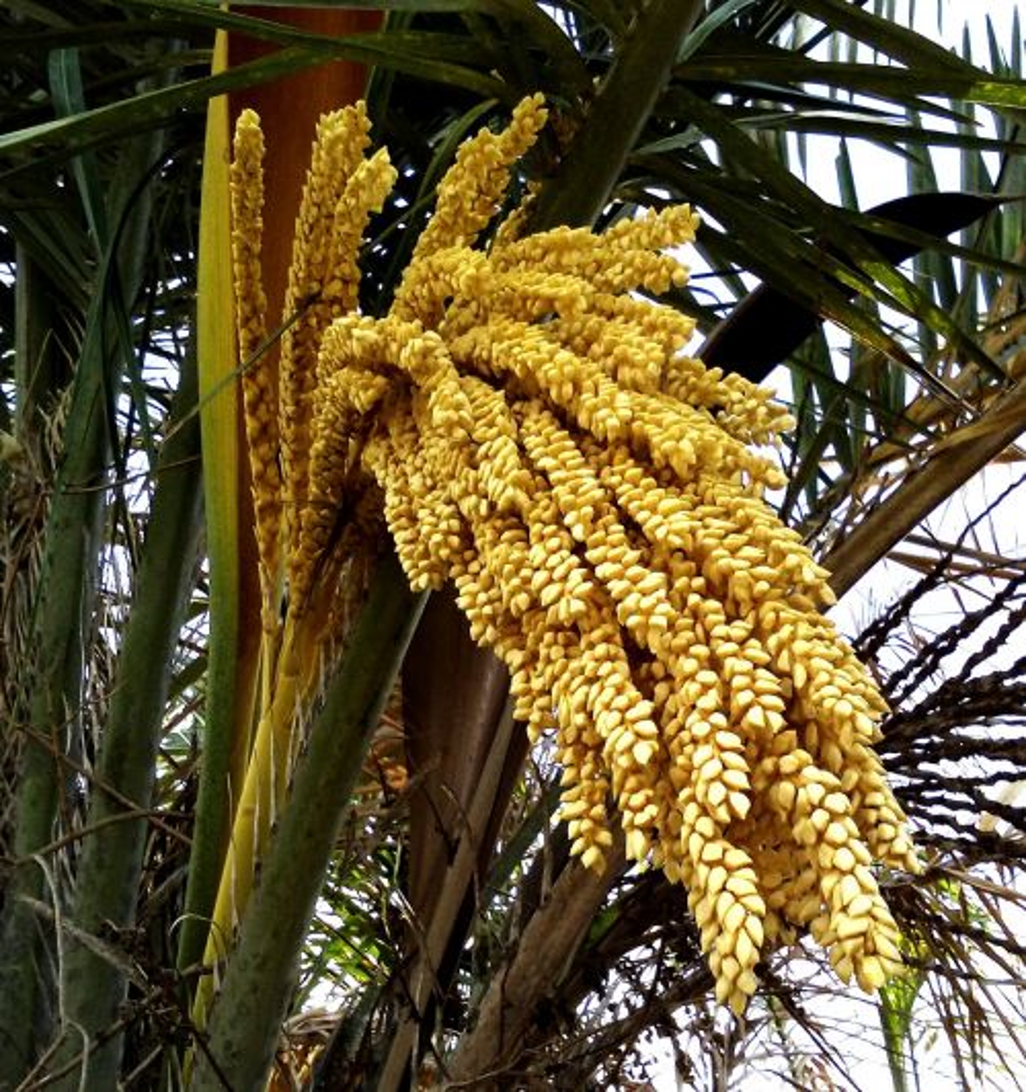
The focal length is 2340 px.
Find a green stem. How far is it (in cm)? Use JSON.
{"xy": [134, 748], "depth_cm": 139.5}
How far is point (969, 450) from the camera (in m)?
1.34
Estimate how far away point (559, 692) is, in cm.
92.7
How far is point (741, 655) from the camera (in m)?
0.90
